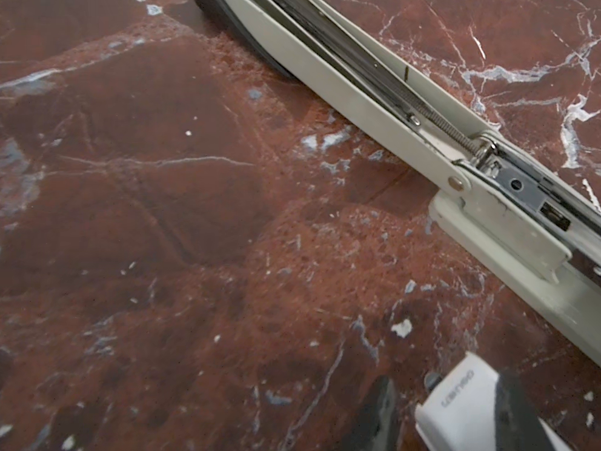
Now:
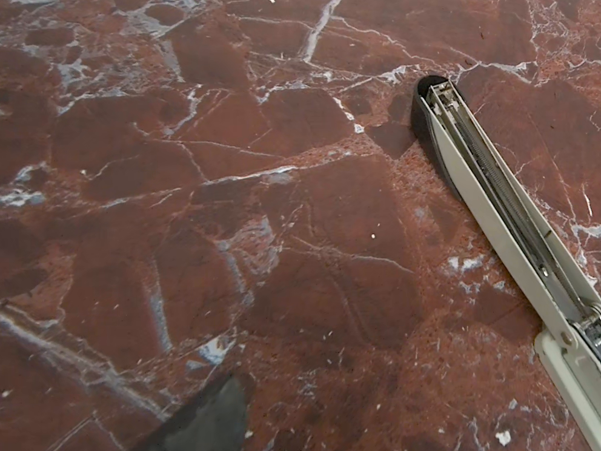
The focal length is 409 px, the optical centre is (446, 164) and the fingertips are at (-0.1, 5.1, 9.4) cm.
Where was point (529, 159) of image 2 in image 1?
[399, 10]
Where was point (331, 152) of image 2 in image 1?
[114, 43]
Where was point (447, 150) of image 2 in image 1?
[241, 7]
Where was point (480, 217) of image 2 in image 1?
[308, 78]
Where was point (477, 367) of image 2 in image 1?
[356, 255]
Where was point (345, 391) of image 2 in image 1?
[162, 331]
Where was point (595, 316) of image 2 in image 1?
[486, 146]
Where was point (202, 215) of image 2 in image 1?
out of view
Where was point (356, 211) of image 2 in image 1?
[159, 108]
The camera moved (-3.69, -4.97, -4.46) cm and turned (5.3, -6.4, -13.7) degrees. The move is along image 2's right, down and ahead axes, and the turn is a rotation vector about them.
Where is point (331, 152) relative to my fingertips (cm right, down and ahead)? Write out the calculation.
In image 1: (114, 43)
Lens distortion: small
Without the rotation = (114, 43) rotated by (-5.3, 6.4, 13.7) degrees = (220, 28)
Shift in y = 28 - 152 = -124 px
Pixels from centre = 28 - 164 = -136 px
Depth = (focal length * move down - pixels from centre * move ahead) / shift = (409 * (-4.97) - (-136) * (-4.46)) / (-124) = (-2032.73 - 606.56) / (-124) = -2639.29 / (-124) = 21.3 cm
Right of the camera = (x - centre x) * depth / focal length = (331 - 446) * 21.3 / 409 = -6.0 cm
Down from the camera = (y - centre y) * depth / focal length = (152 - 164) * 21.3 / 409 = -0.6 cm
From the fingertips = (right, down, depth) - fingertips = (-6.0, -0.6, 21.3) - (-0.1, 5.1, 9.4) = (-5.9, -5.7, 11.9) cm
Between the fingers? no
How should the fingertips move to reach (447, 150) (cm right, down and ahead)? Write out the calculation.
In image 1: (241, 7)
Lens distortion: small
Without the rotation = (241, 7) rotated by (-5.3, 6.4, 13.7) degrees = (335, 19)
Shift in y = 19 - 150 = -131 px
Pixels from centre = 19 - 164 = -145 px
Depth = (focal length * move down - pixels from centre * move ahead) / shift = (409 * (-4.97) - (-145) * (-4.46)) / (-131) = (-2032.73 - 646.7) / (-131) = -2679.43 / (-131) = 20.5 cm
Right of the camera = (x - centre x) * depth / focal length = (447 - 446) * 20.5 / 409 = 0.1 cm
Down from the camera = (y - centre y) * depth / focal length = (150 - 164) * 20.5 / 409 = -0.7 cm
From the fingertips = (right, down, depth) - fingertips = (0.1, -0.7, 20.5) - (-0.1, 5.1, 9.4) = (0.2, -5.8, 11.1) cm
Between the fingers? no
